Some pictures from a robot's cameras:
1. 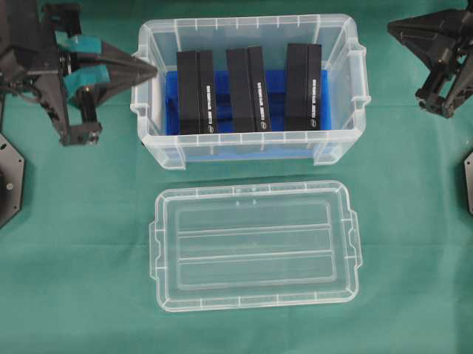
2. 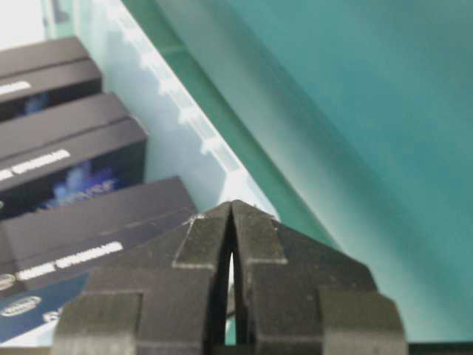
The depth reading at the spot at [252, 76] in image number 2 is 0.532 m.
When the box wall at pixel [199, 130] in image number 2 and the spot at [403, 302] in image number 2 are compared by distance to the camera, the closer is the box wall at pixel [199, 130] in image number 2.
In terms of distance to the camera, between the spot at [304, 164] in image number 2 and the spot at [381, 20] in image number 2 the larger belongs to the spot at [304, 164] in image number 2.
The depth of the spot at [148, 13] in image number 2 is 0.634 m.
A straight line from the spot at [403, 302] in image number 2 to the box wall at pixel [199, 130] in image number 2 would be 0.259 m long.
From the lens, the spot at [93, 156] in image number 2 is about 0.334 m away.
